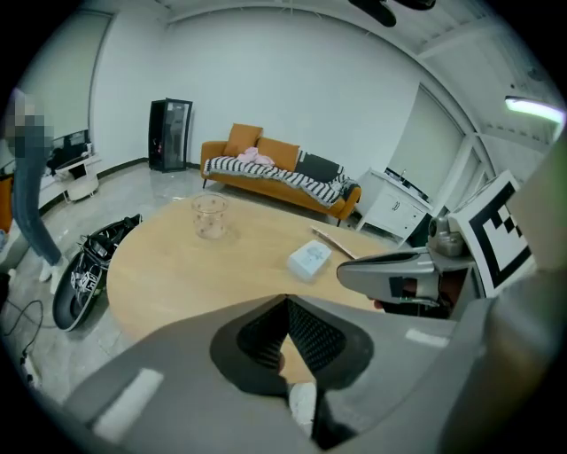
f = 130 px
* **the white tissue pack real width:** 70mm
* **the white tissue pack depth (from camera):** 313mm
